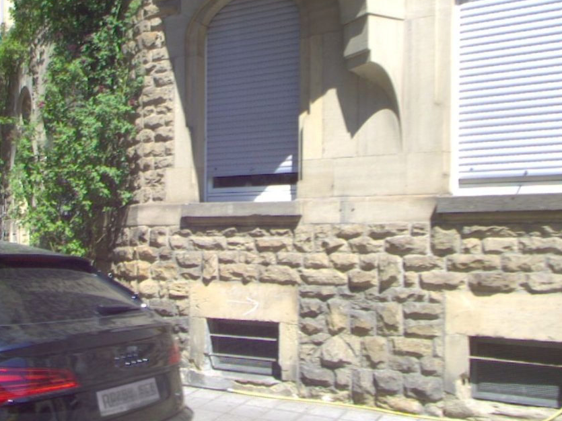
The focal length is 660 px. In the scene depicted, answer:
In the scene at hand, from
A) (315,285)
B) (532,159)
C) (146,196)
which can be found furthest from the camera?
(146,196)

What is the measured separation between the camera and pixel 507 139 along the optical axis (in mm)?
5776

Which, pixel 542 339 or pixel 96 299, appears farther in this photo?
pixel 542 339

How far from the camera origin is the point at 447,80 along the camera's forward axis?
5842 millimetres

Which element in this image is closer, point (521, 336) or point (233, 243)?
point (521, 336)

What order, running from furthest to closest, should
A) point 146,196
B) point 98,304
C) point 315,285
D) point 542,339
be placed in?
point 146,196 → point 315,285 → point 542,339 → point 98,304

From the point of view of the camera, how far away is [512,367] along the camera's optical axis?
559 cm

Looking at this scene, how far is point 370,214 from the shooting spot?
592 cm

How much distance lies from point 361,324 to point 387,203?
1038mm

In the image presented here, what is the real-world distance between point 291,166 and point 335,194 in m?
0.61

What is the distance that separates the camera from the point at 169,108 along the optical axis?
6821 millimetres

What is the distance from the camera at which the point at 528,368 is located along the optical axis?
5.58 m

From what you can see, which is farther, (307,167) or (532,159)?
(307,167)

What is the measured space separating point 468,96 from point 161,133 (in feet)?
9.70

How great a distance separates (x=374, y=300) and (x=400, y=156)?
1222 millimetres

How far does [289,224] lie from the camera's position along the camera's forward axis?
621cm

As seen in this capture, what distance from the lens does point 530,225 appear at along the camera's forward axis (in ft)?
17.9

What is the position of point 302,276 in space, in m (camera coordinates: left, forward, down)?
(-0.19, 6.13, 0.59)

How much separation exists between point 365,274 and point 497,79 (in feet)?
6.21

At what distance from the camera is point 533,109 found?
571 cm

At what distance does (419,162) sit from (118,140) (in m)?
3.22

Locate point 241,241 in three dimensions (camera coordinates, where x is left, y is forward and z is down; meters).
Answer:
(0.40, 6.41, 0.29)

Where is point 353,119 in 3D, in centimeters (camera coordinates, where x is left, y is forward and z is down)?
(-62, 608, -78)
